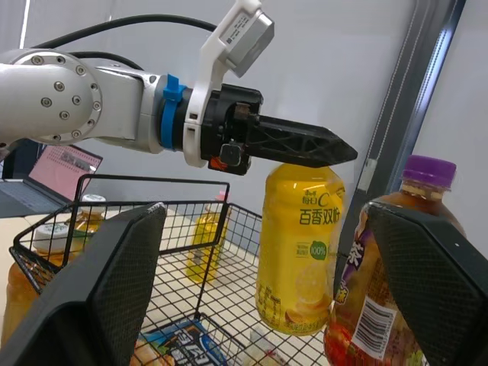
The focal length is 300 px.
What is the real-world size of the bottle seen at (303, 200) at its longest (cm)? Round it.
12 cm

